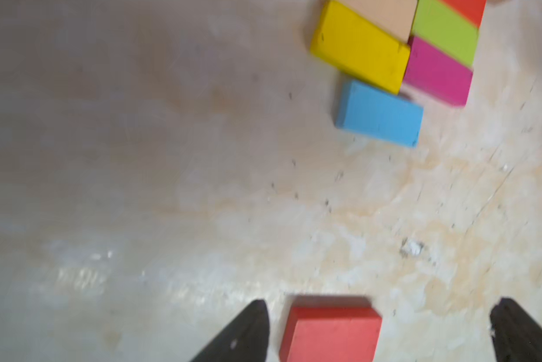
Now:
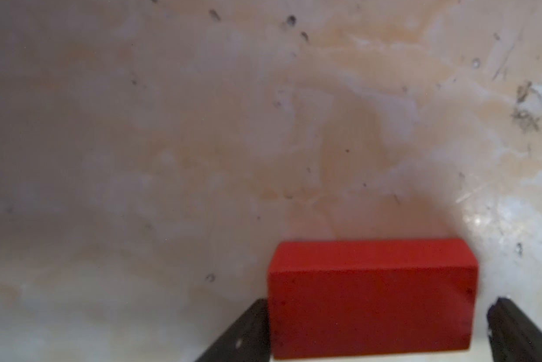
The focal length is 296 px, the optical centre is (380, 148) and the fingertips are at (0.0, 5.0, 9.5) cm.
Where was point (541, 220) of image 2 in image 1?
[404, 298]
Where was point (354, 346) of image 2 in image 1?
out of view
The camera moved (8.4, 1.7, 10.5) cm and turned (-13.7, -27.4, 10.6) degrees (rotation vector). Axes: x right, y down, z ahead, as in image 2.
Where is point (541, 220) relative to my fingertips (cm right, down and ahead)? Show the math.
Match in image 1: (404, 298)
Lens distortion: small
Without the rotation = (404, 298) rotated by (13.7, 27.4, -10.6) degrees = (580, 214)
Shift in x = 580 - 541 = 39 px
Pixels from centre = 580 - 380 = 200 px
Depth = (focal length * move right - pixels from centre * move ahead) / shift = (296 * 8.4 - 200 * 10.5) / 39 = (2486.4 - 2100) / 39 = 386.4 / 39 = 9.9 cm
Right of the camera = (x - centre x) * depth / focal length = (541 - 380) * 9.9 / 296 = 5.4 cm
Down from the camera = (y - centre y) * depth / focal length = (220 - 148) * 9.9 / 296 = 2.4 cm
From the fingertips = (right, down, depth) - fingertips = (5.4, 2.4, 9.9) - (0.0, 5.0, 9.5) = (5.4, -2.6, 0.4) cm
Would closing now pinch that exact spot? no
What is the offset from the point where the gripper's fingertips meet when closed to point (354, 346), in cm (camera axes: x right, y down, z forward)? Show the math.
Match in image 1: out of view, so can't triangulate
Estimated depth: about 8.8 cm
Right of the camera: about -0.8 cm
Down from the camera: about 5.5 cm
From the fingertips = (right, down, depth) - fingertips = (-0.8, 5.5, 8.8) - (0.0, 5.0, 9.5) = (-0.8, 0.5, -0.7) cm
Would closing now pinch that exact spot? yes
